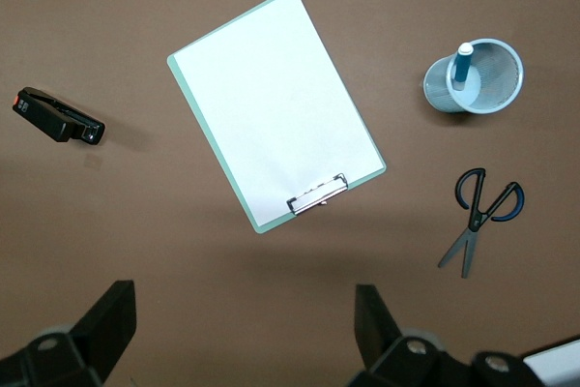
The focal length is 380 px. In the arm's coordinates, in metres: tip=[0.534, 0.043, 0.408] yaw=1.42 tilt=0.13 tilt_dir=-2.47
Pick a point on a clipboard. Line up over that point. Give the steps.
Clipboard: at (275, 107)
Where the gripper would land: (289, 188)
Gap right in the picture: about -0.021 m
Gap up in the picture: about 0.123 m
Picture right, in the arm's axes = (cos(yaw), sin(yaw)) = (cos(1.42), sin(1.42)) = (0.150, 0.989)
Picture up, in the arm's axes = (-sin(yaw), cos(yaw)) = (-0.989, 0.150)
Move = gap right * picture right + gap up * picture up = -0.021 * (0.150, 0.989) + 0.123 * (-0.989, 0.150) = (-0.125, -0.002) m
Target = tip + move = (0.534, 0.043) + (-0.125, -0.002) = (0.409, 0.041) m
Length of the move = sqrt((-0.125)^2 + (-0.002)^2) = 0.125 m
Lined up before the move (within 0.02 m)? 0.125 >= 0.02, so no
